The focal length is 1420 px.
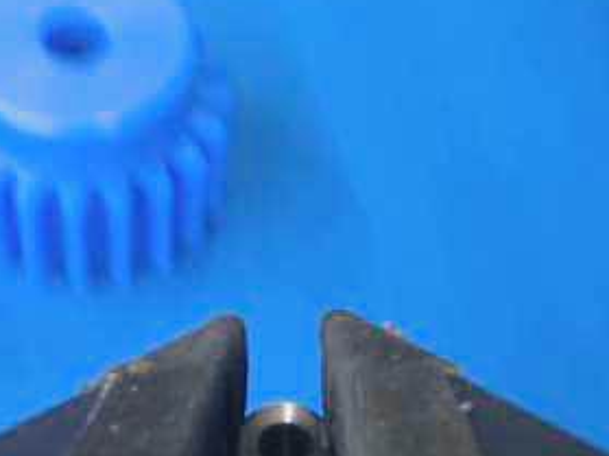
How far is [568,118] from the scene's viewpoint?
35.1 cm

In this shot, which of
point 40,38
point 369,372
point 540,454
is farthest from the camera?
point 40,38

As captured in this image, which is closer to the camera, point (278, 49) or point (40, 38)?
point (40, 38)

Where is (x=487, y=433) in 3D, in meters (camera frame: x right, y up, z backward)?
(0.014, -0.015, -0.104)

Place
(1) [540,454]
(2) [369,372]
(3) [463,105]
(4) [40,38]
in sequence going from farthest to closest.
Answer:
(3) [463,105]
(4) [40,38]
(2) [369,372]
(1) [540,454]

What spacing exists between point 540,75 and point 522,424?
26.0 cm

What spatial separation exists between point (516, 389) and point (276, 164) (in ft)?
0.256

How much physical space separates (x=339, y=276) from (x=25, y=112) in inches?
3.16

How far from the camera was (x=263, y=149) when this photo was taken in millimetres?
337

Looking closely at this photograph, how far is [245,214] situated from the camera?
32.5cm

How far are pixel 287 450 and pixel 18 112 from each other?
0.143 metres

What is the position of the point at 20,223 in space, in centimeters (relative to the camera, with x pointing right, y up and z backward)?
(-5.9, 0.1, -29.5)

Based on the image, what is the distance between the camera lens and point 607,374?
0.307 metres

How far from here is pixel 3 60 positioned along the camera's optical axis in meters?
0.286

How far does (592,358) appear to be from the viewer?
0.310 m

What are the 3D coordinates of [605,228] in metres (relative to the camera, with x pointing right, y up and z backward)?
(0.070, 0.000, -0.331)

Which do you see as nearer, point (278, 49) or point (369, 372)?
point (369, 372)

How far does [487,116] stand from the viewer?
13.74 inches

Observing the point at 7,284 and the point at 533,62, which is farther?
the point at 533,62

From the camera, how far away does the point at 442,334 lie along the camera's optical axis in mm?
310

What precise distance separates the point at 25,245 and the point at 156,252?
0.094ft

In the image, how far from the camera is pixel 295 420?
153 millimetres

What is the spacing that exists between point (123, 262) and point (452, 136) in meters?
0.089
